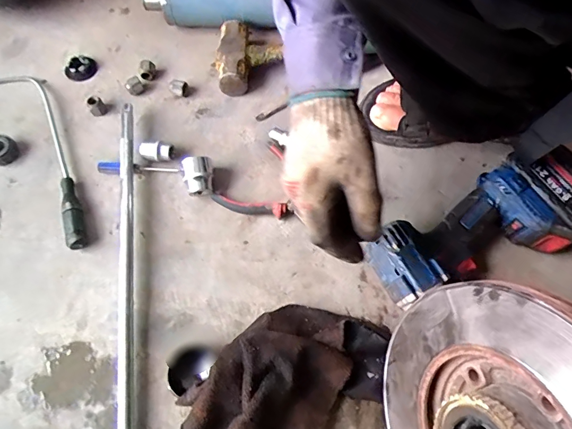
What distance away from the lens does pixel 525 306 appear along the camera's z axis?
0.28 m

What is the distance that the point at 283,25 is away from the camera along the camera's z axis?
0.35 metres

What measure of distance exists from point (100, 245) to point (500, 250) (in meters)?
0.50

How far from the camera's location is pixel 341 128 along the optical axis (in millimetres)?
321

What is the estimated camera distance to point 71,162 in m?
0.54

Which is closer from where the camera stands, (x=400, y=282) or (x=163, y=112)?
(x=400, y=282)

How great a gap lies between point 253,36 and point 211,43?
7.1 centimetres

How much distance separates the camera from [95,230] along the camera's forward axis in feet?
1.66

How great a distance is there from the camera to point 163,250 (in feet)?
1.64

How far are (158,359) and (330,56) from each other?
360 mm

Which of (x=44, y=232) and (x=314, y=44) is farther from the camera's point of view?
(x=44, y=232)

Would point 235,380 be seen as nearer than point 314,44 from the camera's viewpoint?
No

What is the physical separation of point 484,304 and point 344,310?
0.18 meters

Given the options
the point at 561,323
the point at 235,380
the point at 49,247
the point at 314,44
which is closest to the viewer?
the point at 561,323

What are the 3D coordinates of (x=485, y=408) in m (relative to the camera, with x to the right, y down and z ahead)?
(0.146, 0.142, 0.292)

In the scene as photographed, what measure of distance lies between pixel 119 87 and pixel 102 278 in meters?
0.29

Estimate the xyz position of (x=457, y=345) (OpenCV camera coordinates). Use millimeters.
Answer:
(143, 110, 333)

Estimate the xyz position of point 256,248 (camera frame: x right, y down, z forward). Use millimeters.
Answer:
(-38, 42, 503)

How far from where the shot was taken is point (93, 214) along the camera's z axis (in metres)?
0.52

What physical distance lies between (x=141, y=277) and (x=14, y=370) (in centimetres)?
16.7

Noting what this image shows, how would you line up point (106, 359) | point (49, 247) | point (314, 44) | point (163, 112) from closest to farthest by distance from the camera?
point (314, 44) → point (106, 359) → point (49, 247) → point (163, 112)

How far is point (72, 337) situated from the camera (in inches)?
18.27

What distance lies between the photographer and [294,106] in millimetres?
348
